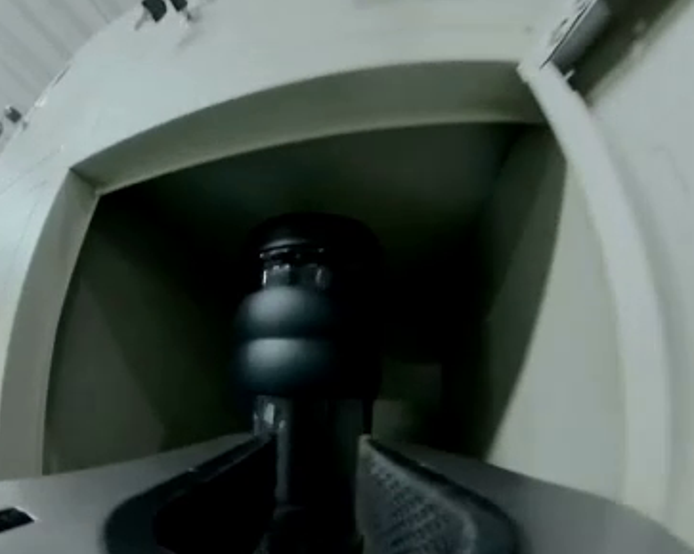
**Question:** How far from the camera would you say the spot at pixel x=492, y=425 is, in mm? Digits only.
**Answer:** 203

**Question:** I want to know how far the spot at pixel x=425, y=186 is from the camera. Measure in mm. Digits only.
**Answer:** 204

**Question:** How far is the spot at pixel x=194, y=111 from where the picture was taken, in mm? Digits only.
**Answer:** 117

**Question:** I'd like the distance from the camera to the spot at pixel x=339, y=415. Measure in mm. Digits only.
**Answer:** 128

